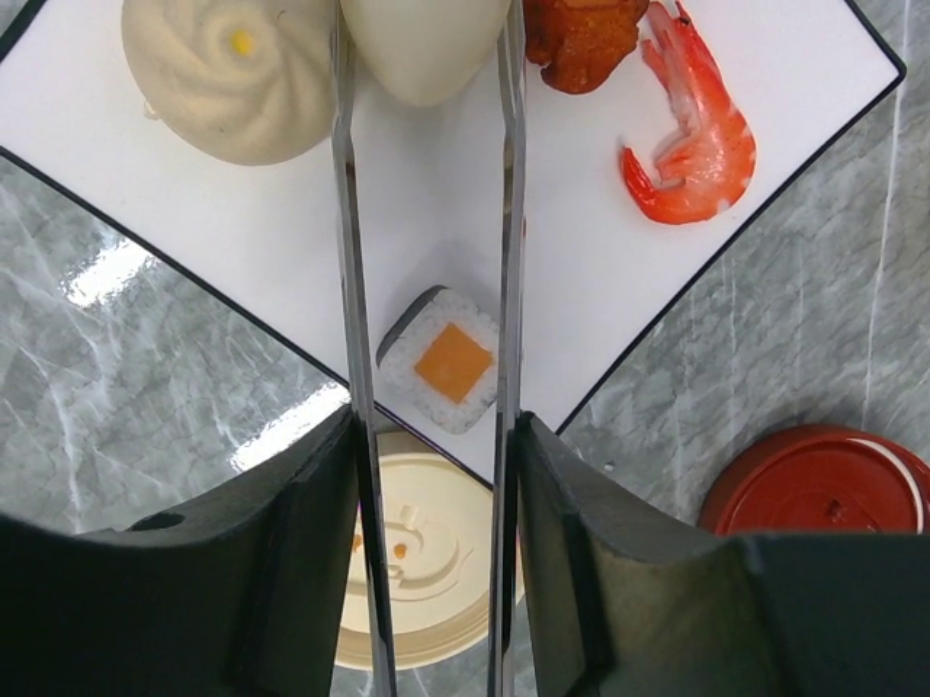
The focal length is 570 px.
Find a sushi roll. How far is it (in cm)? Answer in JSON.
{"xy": [438, 356], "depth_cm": 19.2}
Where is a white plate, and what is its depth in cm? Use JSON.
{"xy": [250, 231], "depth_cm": 18.5}
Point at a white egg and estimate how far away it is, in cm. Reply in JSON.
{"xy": [425, 47], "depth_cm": 15.2}
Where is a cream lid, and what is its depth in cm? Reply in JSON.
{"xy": [438, 508], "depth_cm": 24.9}
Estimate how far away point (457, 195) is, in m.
0.198
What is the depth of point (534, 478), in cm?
10.0
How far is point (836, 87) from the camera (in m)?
0.199
